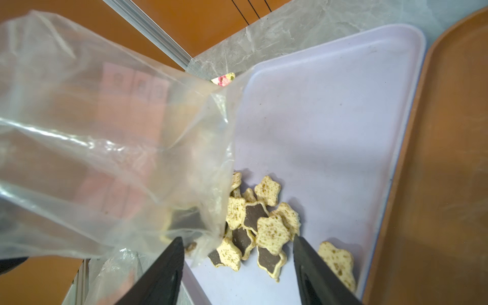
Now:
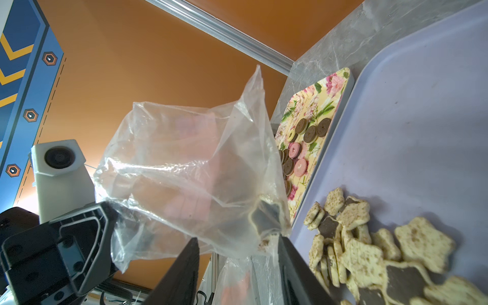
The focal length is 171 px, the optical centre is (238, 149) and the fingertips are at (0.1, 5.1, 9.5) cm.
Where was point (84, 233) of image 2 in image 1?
out of view
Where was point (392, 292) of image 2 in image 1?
[247, 222]
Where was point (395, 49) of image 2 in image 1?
[262, 67]
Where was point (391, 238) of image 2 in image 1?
[252, 192]
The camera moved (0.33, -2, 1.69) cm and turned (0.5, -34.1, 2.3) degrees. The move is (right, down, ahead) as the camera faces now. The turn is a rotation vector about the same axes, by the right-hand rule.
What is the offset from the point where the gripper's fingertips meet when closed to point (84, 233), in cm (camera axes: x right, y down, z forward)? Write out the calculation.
Match in image 1: out of view, so can't triangulate
Estimated depth ≈ 15.1 cm
Right of the camera ≈ -13.7 cm
Down from the camera ≈ 7.0 cm
From the fingertips = (right, down, depth) − fingertips = (-13.7, 7.0, 15.1) − (0.1, 5.1, 9.5) = (-13.8, 1.9, 5.6) cm
If I closed now, would that point be between the fingertips? no
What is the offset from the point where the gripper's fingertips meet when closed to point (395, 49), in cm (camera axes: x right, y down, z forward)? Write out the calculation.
Match in image 1: (262, 67)
Lens distortion: small, but non-square pixels can throw off triangulation
Estimated depth ≈ 19.5 cm
Right of the camera ≈ 18.0 cm
Down from the camera ≈ -10.6 cm
From the fingertips = (right, down, depth) − fingertips = (18.0, -10.6, 19.5) − (0.1, 5.1, 9.5) = (17.9, -15.7, 10.0) cm
If I closed now, would that point be between the fingertips? no
